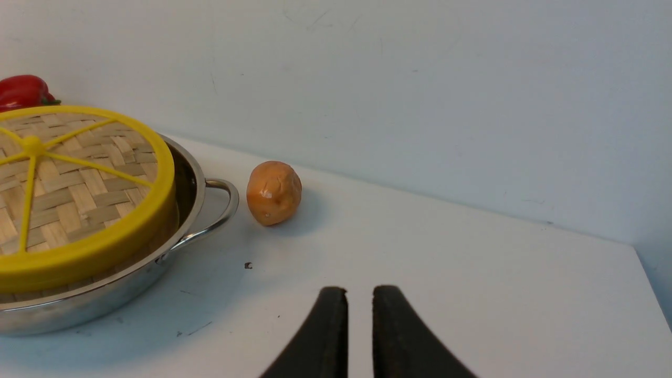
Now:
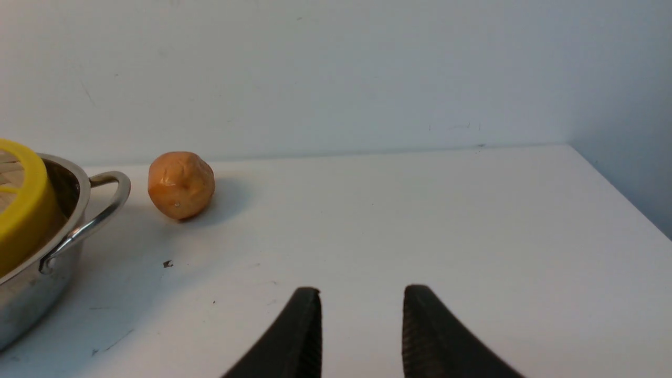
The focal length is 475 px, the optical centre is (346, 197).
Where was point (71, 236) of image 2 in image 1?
[185, 238]
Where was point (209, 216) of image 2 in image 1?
[290, 226]
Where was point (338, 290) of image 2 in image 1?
hidden
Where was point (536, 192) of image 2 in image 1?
[585, 292]
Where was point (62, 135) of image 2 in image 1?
[180, 108]
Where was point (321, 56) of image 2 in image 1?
[425, 107]
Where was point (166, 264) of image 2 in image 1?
[246, 266]
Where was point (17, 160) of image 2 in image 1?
[152, 151]
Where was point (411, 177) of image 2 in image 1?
[474, 238]
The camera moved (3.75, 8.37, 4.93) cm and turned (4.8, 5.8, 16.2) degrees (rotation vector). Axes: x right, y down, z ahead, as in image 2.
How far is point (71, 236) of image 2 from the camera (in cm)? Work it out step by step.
Match in image 1: (185, 238)
Lens distortion: small
Without the rotation = (185, 238) rotated by (-4.8, -5.8, -16.2) degrees = (152, 333)
Disparity in y = 333 - 236 = 97 px
Pixels from centre = 333 - 197 = 136 px
Depth = (focal length * move down - pixels from centre * move ahead) / disparity = (475 * 8.37 - 136 * 4.93) / 97 = (3975.75 - 670.48) / 97 = 3305.27 / 97 = 34.1 cm
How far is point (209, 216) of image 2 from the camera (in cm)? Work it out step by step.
Match in image 1: (290, 226)
Lens distortion: small
Without the rotation = (290, 226) rotated by (-4.8, -5.8, -16.2) degrees = (257, 288)
Disparity in y = 288 - 216 = 72 px
Pixels from centre = 288 - 197 = 91 px
Depth = (focal length * move down - pixels from centre * move ahead) / disparity = (475 * 8.37 - 91 * 4.93) / 72 = (3975.75 - 448.63) / 72 = 3527.12 / 72 = 49.0 cm
